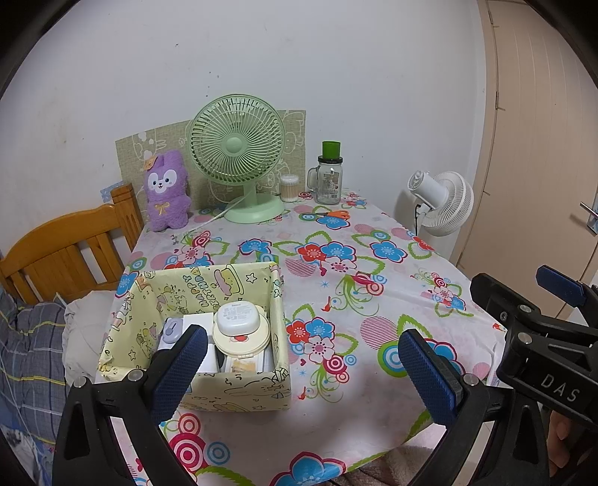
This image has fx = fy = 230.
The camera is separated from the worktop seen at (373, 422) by 203 millimetres.
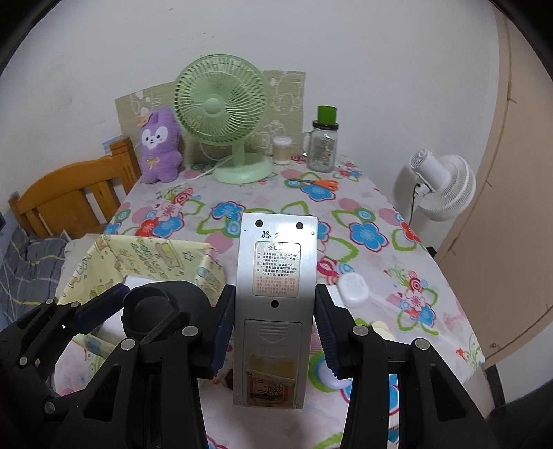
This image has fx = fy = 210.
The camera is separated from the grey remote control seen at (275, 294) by 111 millimetres.
